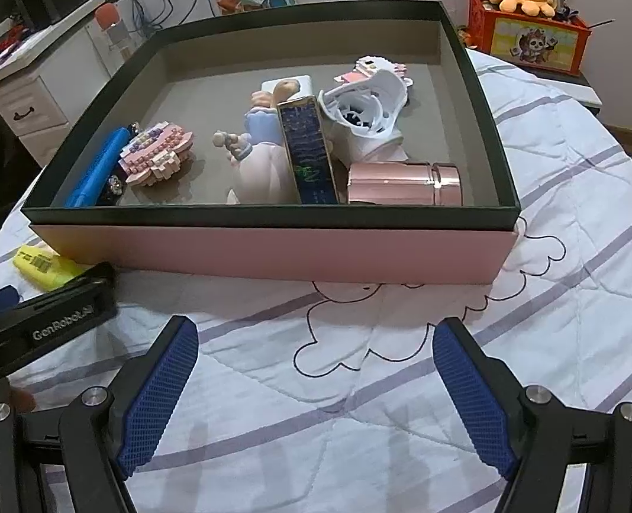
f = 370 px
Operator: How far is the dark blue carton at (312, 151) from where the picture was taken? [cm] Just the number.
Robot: 17.0
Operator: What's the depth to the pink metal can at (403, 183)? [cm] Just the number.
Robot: 15.6
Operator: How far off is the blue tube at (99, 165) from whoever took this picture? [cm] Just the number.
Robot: 22.8
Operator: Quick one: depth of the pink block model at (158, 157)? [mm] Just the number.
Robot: 220
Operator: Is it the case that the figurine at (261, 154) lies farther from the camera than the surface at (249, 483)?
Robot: Yes.
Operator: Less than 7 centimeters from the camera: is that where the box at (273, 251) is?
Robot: No.
